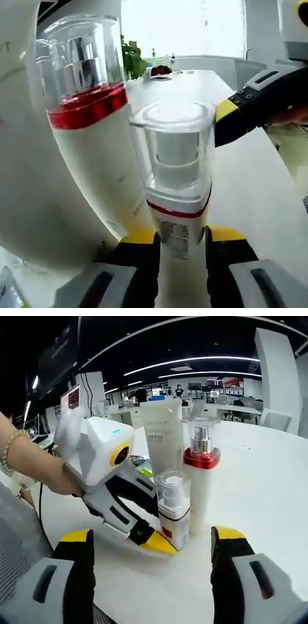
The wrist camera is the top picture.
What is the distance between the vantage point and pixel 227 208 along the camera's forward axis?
147 mm

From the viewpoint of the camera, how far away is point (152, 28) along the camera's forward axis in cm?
173.3

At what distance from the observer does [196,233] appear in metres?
0.072

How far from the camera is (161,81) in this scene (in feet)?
2.828

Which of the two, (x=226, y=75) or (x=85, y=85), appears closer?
(x=85, y=85)

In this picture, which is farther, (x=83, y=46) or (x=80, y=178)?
(x=80, y=178)

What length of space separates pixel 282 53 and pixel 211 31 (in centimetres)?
111.8

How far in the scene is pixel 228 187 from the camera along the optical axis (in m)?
0.170

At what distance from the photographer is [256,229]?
0.116 metres

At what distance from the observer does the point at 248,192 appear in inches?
6.15

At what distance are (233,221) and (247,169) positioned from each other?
89 mm

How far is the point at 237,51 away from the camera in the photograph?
5.323ft

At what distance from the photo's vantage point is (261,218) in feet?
0.408

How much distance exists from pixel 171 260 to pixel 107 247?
6.5 cm

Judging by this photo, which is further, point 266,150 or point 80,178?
point 266,150

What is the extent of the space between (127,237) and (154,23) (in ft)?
8.235

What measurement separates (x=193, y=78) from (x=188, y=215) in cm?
103.3

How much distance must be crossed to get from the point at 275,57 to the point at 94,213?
103.52 inches

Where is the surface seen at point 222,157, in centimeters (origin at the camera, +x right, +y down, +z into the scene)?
(10.2, 0.5, 21.8)

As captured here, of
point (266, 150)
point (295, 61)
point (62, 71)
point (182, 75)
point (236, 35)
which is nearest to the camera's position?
point (62, 71)

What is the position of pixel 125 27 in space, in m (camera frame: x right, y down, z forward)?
(-0.536, -1.922, 1.772)

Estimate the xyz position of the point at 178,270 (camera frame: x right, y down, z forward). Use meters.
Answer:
(0.016, 0.098, 0.104)

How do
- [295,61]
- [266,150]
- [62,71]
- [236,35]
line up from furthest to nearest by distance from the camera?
1. [236,35]
2. [266,150]
3. [295,61]
4. [62,71]
